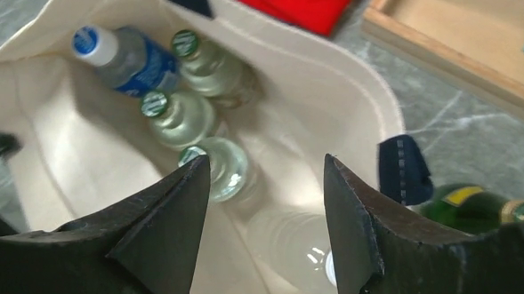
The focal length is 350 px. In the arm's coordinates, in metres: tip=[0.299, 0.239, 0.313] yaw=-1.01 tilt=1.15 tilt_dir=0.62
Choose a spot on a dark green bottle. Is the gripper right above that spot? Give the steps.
Dark green bottle: pixel (471, 207)
Where the gripper would land: (305, 199)
Error right in the image: about 0.147 m
Error up in the image: about -0.013 m
Image right, in the arm's axes = (cos(yaw), sin(yaw)) = (cos(-1.01), sin(-1.01)) = (0.532, -0.847)
Image up, in the arm's axes = (-sin(yaw), cos(yaw)) = (0.847, 0.532)
Move = error right * image right + error up * image up = 0.147 * (0.532, -0.847) + (-0.013) * (0.847, 0.532) = (0.067, -0.131) m
Goal = tip + move = (0.299, 0.239) + (0.067, -0.131) = (0.366, 0.108) m
Length of the move = sqrt(0.067^2 + (-0.131)^2) = 0.147 m
Lined up (within 0.02 m)? 0.147 >= 0.02, so no
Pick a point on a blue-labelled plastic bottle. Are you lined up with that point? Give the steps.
Blue-labelled plastic bottle: pixel (133, 62)
Where the gripper would land: (305, 199)
Error right in the image: about -0.145 m
Error up in the image: about 0.113 m
Image right, in the arm's axes = (cos(yaw), sin(yaw)) = (cos(-1.01), sin(-1.01)) = (0.532, -0.847)
Image up, in the arm's axes = (-sin(yaw), cos(yaw)) = (0.847, 0.532)
Move = error right * image right + error up * image up = -0.145 * (0.532, -0.847) + 0.113 * (0.847, 0.532) = (0.019, 0.183) m
Goal = tip + move = (0.299, 0.239) + (0.019, 0.183) = (0.318, 0.422) m
Length of the move = sqrt(0.019^2 + 0.183^2) = 0.184 m
Lined up (within 0.02 m)? 0.184 >= 0.02, so no
